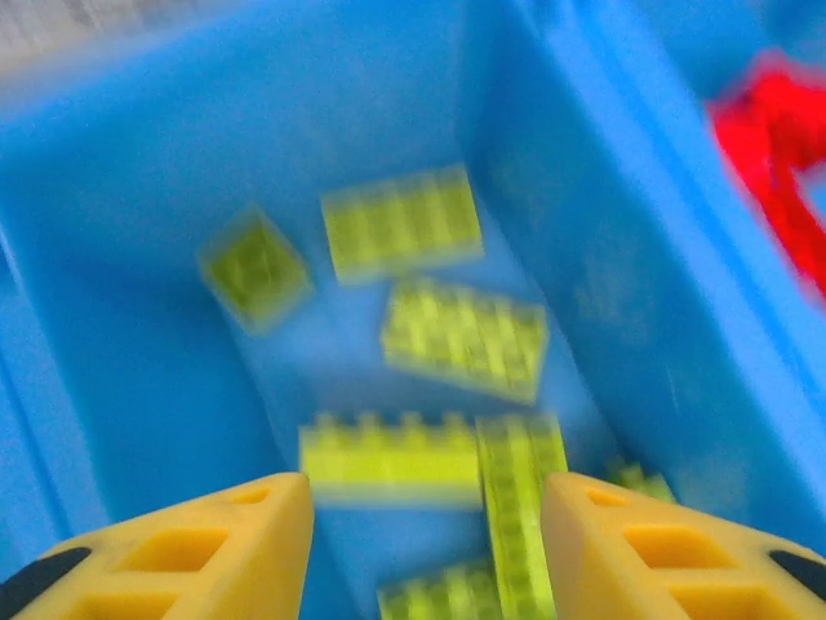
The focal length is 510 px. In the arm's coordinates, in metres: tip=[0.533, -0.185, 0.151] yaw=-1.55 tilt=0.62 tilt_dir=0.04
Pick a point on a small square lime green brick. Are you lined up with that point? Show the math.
Small square lime green brick: pixel (253, 270)
Spot straight below the gripper: (430, 453)
Error right in the image ≈ -0.073 m
Error up in the image ≈ 0.073 m
Image right, in the arm's axes = (cos(yaw), sin(yaw)) = (cos(-1.55), sin(-1.55)) = (0.021, -1.000)
Image up, in the arm's axes = (-sin(yaw), cos(yaw)) = (1.000, 0.021)
Move = error right × image right + error up × image up = -0.073 × (0.021, -1.000) + 0.073 × (1.000, 0.021) = (0.071, 0.075) m
New position = tip + move = (0.533, -0.185) + (0.071, 0.075) = (0.604, -0.110) m
Distance to move = √(0.071² + 0.075²) = 0.103 m
Lined up (within 0.02 m)? 0.103 ≥ 0.02, so no
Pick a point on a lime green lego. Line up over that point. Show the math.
Lime green lego: pixel (417, 220)
Spot straight below the gripper: (430, 453)
Error right in the image ≈ -0.005 m
Error up in the image ≈ 0.094 m
Image right, in the arm's axes = (cos(yaw), sin(yaw)) = (cos(-1.55), sin(-1.55)) = (0.021, -1.000)
Image up, in the arm's axes = (-sin(yaw), cos(yaw)) = (1.000, 0.021)
Move = error right × image right + error up × image up = -0.005 × (0.021, -1.000) + 0.094 × (1.000, 0.021) = (0.094, 0.007) m
New position = tip + move = (0.533, -0.185) + (0.094, 0.007) = (0.627, -0.178) m
Distance to move = √(0.094² + 0.007²) = 0.094 m
Lined up to begin with (within 0.02 m)? 0.094 ≥ 0.02, so no
